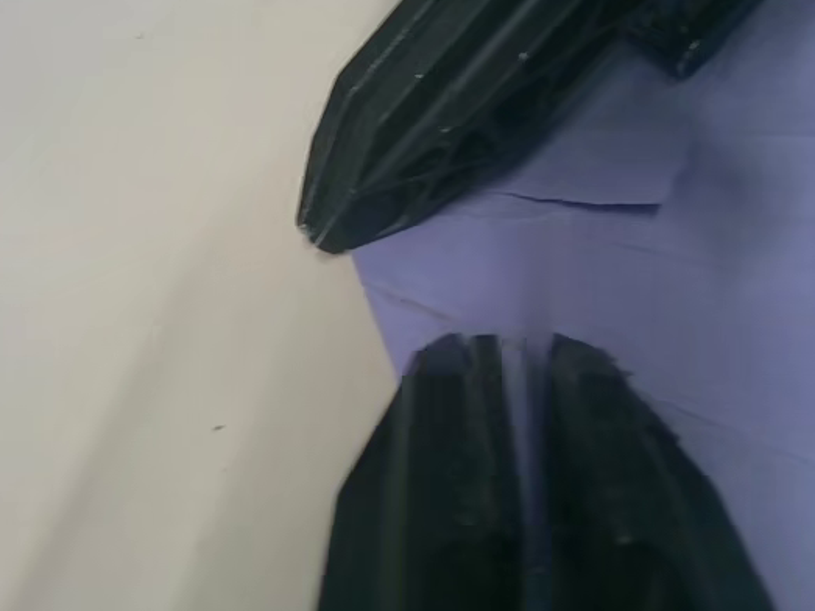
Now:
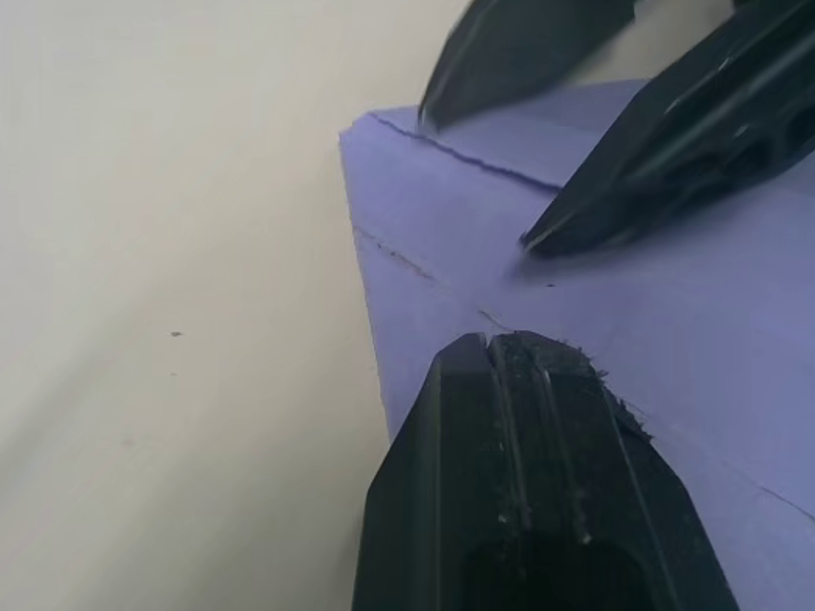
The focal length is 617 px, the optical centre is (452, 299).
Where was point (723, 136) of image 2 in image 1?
moved
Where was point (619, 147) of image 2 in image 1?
moved
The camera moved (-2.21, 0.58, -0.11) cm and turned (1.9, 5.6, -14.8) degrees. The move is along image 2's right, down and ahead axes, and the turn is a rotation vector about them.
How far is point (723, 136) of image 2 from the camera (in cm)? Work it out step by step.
Match in image 1: it moved, so can't triangulate
Estimated depth ≈ 8.9 cm
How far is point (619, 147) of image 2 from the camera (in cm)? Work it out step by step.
Match in image 1: it moved, so can't triangulate
Estimated depth ≈ 9.4 cm
